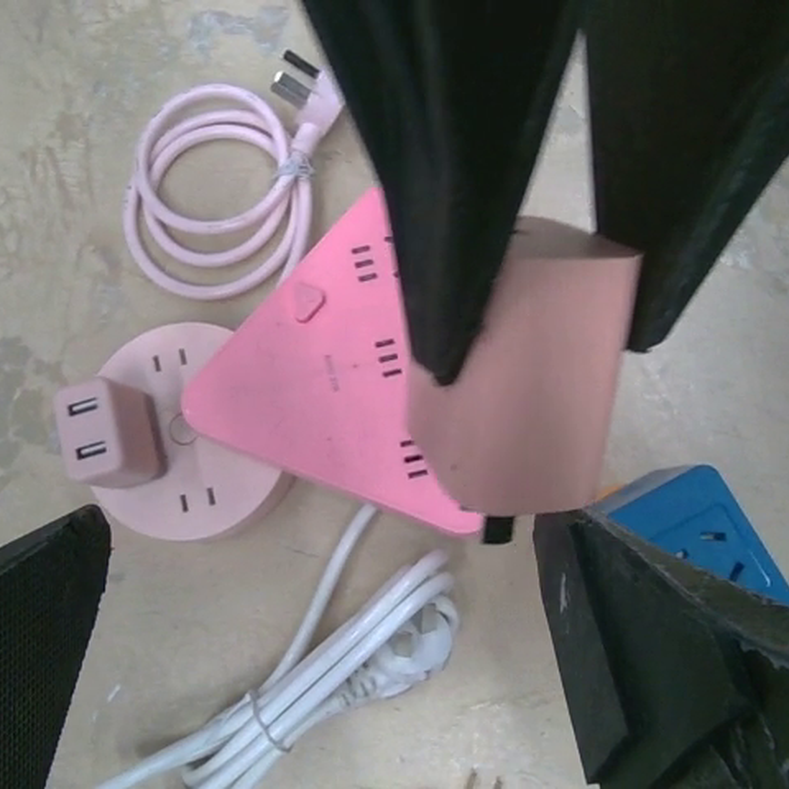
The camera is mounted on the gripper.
Input: Please indicate whether the plug at (104, 411) is to the right or left of the gripper jaws in the image.
(1) right (2) left
Output: 2
Input: In this view, are the fingertips located to the right of the pink triangular power strip at (298, 395)?
(1) Yes (2) No
Output: 1
Input: Does forward motion of 20 centimeters put the gripper's fingertips on the near side of the point level with the plug at (104, 411)?
(1) Yes (2) No
Output: 2
